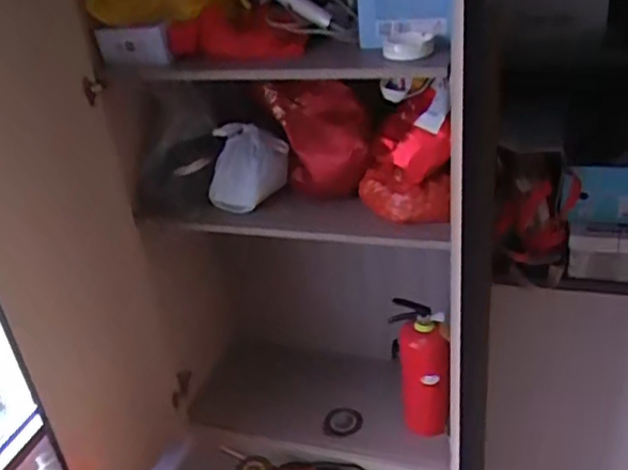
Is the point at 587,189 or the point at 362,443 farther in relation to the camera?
the point at 362,443

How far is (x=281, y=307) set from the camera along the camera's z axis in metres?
1.72

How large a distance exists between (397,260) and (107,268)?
0.74 metres

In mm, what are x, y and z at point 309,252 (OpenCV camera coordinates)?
(-10, 38, 1412)

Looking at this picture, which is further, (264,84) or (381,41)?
(264,84)

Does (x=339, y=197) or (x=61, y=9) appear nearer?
(x=61, y=9)

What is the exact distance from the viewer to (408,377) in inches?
61.32

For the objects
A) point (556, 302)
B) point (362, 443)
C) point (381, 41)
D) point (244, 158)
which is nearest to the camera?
point (381, 41)

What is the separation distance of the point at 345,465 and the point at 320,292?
1.442 feet

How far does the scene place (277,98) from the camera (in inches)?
51.04

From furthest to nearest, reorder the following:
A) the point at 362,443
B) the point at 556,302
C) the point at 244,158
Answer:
the point at 362,443
the point at 244,158
the point at 556,302

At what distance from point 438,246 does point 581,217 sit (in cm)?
26.5

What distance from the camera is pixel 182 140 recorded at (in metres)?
1.37

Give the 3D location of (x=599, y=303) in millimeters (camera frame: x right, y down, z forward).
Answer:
(535, 129, 1211)

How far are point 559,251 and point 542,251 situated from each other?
0.113ft

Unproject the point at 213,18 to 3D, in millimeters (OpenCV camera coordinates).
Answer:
(-186, -399, 1193)

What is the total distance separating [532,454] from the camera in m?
1.45

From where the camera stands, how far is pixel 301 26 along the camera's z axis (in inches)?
45.95

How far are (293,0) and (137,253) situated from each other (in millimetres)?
726

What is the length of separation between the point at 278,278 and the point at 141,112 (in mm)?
520

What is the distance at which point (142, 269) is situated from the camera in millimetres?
1610

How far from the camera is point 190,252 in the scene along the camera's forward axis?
4.999 ft

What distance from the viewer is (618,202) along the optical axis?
1.16 meters
